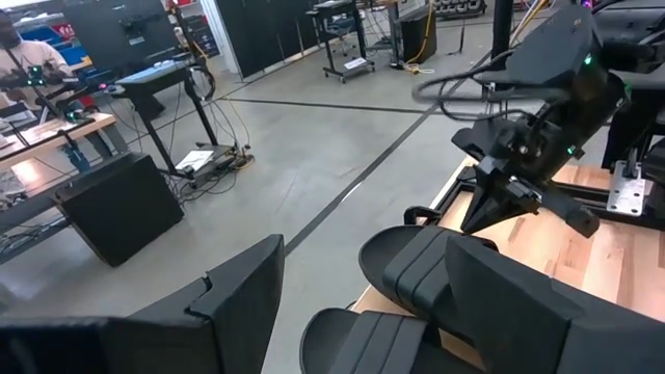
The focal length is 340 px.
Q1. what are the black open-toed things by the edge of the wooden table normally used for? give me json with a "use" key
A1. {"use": "wearing on your feet"}

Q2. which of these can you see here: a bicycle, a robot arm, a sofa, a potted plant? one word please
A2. robot

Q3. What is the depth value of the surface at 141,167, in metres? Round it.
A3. 2.3 metres

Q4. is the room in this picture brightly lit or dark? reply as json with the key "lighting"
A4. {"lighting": "bright"}

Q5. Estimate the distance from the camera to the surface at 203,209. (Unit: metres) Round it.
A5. 2.7 metres

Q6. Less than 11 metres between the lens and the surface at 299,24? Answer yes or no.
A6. yes

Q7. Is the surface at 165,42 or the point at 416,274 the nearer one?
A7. the point at 416,274

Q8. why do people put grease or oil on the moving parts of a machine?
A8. it cuts down friction so the parts wear out more slowly and run cooler.

